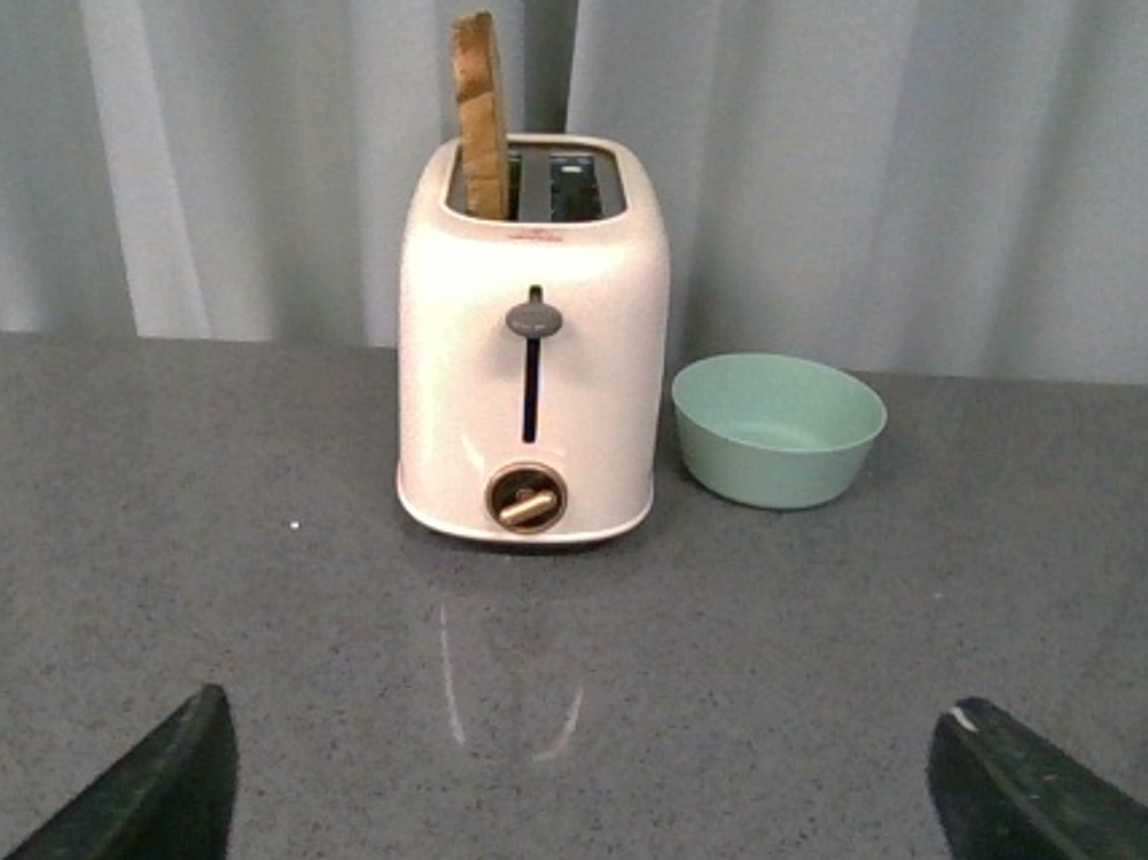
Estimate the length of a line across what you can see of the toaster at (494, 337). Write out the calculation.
Actual size ~ 12.3 cm
Endpoints: (398, 334), (662, 344)
Size in the image = sqrt((662 - 398)**2 + (344 - 334)**2) = 264 px
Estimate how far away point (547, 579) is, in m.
0.536
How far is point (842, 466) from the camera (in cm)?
57.6
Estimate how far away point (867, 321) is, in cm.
73.9
